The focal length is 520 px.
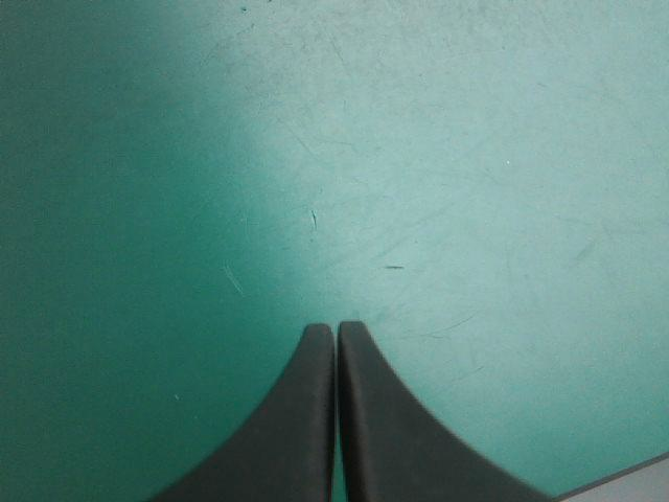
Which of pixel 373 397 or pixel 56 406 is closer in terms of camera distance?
pixel 373 397

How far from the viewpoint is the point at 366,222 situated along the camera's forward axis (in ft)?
0.910

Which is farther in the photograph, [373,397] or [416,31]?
[416,31]

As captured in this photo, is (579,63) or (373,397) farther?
(579,63)

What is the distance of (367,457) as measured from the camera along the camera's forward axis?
0.221 ft

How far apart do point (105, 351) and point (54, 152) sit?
11.5 cm

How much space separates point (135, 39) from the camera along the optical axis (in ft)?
1.001

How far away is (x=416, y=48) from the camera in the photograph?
29.7 cm

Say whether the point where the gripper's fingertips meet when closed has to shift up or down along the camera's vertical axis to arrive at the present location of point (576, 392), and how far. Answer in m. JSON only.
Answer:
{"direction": "down", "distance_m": 0.051}

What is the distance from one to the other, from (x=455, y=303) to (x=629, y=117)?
14.1cm

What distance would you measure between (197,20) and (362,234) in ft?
0.527

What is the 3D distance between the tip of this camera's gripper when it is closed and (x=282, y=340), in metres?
0.150

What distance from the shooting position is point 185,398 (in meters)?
0.261

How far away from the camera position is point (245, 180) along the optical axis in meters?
0.285

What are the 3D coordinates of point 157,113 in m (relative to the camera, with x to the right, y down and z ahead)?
(-0.098, -0.064, 0.295)

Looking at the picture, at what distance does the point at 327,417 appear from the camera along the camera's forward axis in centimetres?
8.4

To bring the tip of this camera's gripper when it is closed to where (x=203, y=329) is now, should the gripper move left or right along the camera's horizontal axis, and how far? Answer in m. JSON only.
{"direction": "left", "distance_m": 0.067}

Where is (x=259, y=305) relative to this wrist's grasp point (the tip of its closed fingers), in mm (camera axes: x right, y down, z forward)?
(-38, 11, 150)

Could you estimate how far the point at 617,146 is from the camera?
0.281m

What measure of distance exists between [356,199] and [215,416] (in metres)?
0.132

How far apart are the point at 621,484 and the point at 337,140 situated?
22.2 cm

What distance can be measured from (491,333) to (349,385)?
0.633 feet

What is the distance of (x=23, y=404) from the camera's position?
0.861 ft

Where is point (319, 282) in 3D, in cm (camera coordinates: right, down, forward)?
(-0.6, 3.0, 27.1)

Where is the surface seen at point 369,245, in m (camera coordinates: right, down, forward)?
(0.021, 0.011, 0.275)
